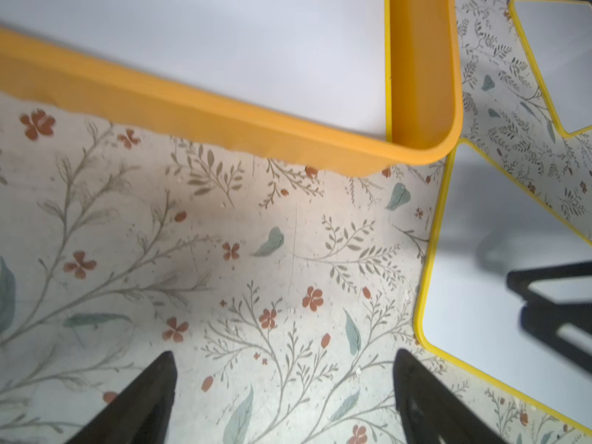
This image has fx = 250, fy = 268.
the whiteboard at (501, 233) lateral position vs fingertips (cm) = 24 to the right
the whiteboard at (501, 233) along-axis offset from the fingertips (cm) = 17
